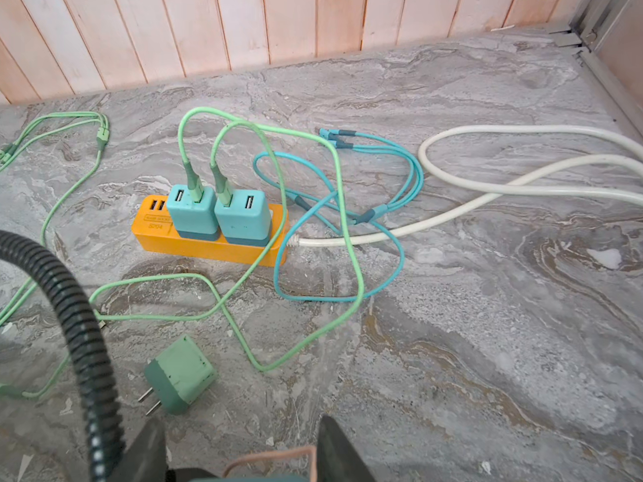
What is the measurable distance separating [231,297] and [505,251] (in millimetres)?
247

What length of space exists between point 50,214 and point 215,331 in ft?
0.892

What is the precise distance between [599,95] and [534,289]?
0.257 meters

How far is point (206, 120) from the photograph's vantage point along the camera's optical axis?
1.434ft

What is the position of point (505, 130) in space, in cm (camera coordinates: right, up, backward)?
(18.7, 10.9, -41.4)

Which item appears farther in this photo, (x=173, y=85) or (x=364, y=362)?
(x=173, y=85)

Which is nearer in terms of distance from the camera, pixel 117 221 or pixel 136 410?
pixel 136 410

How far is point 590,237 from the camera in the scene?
345 millimetres

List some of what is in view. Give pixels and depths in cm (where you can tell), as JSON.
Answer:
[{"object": "orange power strip", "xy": [208, 249], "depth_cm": 30.8}, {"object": "loose green adapter", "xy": [182, 373], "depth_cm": 24.0}, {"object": "pink cable", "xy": [269, 456]}]

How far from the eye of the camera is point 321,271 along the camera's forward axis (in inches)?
12.63

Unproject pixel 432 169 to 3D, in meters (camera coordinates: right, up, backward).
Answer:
(0.106, 0.067, -0.373)

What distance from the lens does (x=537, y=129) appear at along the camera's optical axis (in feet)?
1.358

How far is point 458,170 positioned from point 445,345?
180 millimetres

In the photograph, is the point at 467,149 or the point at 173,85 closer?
the point at 467,149

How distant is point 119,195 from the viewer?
0.368 m

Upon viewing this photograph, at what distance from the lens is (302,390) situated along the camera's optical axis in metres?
0.266

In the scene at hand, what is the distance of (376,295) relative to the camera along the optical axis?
12.22 inches

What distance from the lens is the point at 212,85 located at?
0.475 m
